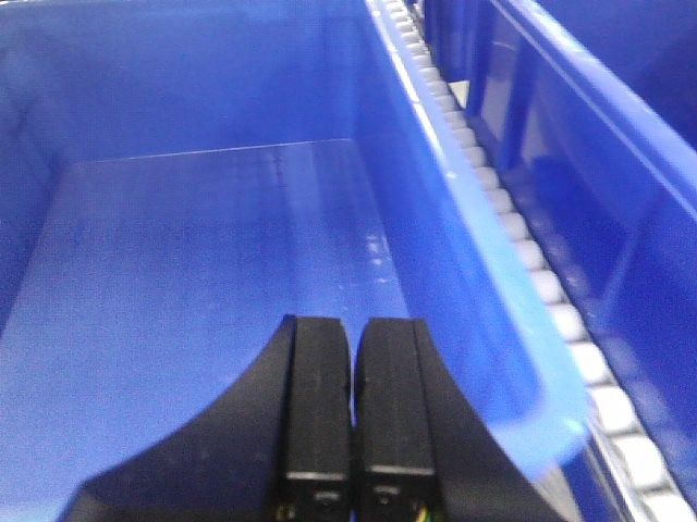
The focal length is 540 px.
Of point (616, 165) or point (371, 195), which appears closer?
point (616, 165)

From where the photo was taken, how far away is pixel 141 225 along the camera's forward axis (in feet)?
1.58

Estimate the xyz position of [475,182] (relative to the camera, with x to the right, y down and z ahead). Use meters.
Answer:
(0.069, -0.027, 0.267)

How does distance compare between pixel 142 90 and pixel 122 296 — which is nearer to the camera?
pixel 122 296

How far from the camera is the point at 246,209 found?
493mm

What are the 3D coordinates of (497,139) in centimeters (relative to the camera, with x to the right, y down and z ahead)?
(15.4, -9.3, 51.4)

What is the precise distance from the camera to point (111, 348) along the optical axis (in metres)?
0.39

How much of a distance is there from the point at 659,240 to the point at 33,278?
0.45 m

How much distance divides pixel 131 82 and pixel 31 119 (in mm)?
91

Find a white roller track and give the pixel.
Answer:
(524,250)

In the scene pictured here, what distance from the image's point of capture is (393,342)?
0.362 feet

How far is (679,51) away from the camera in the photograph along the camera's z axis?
0.60m

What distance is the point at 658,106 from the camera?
59.1cm

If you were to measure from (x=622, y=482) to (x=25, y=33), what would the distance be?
1.807ft

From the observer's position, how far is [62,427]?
349 millimetres

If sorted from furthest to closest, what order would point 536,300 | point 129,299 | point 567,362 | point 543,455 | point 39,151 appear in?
point 39,151 > point 129,299 > point 536,300 > point 567,362 > point 543,455

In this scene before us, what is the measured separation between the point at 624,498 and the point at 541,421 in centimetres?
21.0

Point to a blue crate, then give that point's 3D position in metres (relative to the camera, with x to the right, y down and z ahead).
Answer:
(207, 250), at (-0.110, 0.012, 0.459)

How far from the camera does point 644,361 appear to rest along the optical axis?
339 mm
